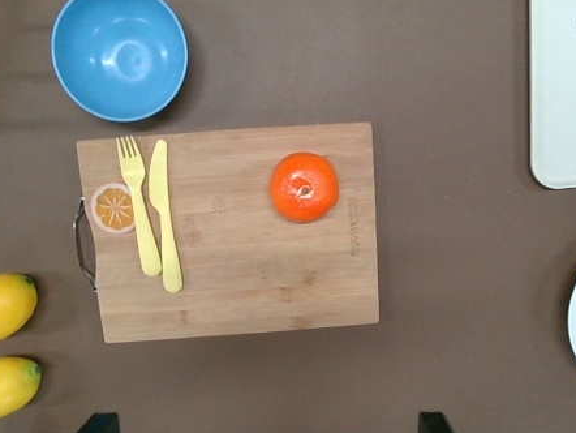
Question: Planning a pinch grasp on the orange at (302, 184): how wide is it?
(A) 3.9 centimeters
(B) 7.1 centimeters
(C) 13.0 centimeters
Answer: B

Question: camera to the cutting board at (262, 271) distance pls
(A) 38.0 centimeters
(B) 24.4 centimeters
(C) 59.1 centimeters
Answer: C

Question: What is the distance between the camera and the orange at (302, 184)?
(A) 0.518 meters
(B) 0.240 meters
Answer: A

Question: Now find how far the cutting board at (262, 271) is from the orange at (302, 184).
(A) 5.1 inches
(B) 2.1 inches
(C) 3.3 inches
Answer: A

